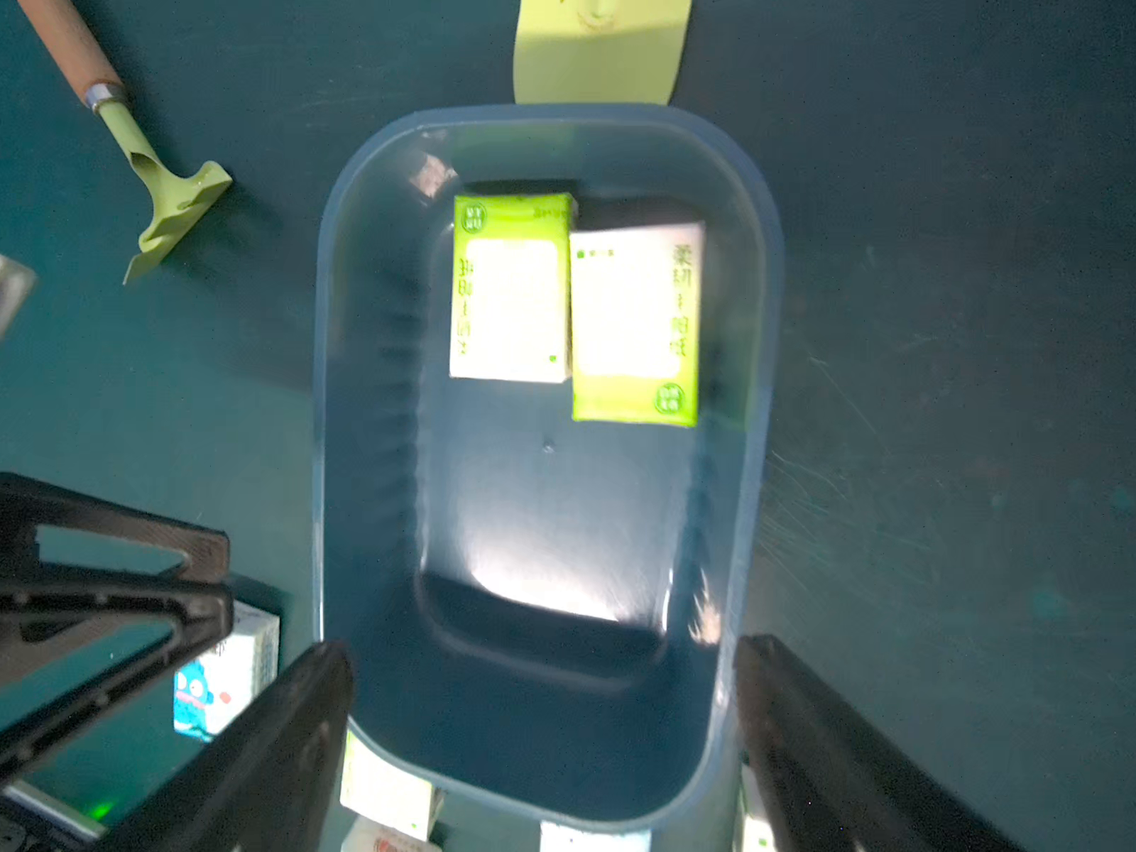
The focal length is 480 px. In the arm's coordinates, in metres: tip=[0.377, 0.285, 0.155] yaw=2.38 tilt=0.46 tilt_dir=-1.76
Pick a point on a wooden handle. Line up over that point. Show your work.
Wooden handle: pixel (74, 47)
Where the gripper would land: (610, 493)
Gap right in the image ~ -0.285 m
Gap up in the image ~ 0.210 m
Image right, in the arm's axes = (cos(yaw), sin(yaw)) = (cos(2.38), sin(2.38)) = (-0.724, 0.690)
Image up, in the arm's axes = (-sin(yaw), cos(yaw)) = (-0.690, -0.724)
Move = gap right * image right + gap up * image up = -0.285 * (-0.724, 0.690) + 0.210 * (-0.690, -0.724) = (0.061, -0.349) m
New position = tip + move = (0.377, 0.285) + (0.061, -0.349) = (0.438, -0.064) m
Length of the move = sqrt(0.061**2 + (-0.349)**2) = 0.354 m
Lined up already (within 0.02 m)? 0.354 >= 0.02, so no
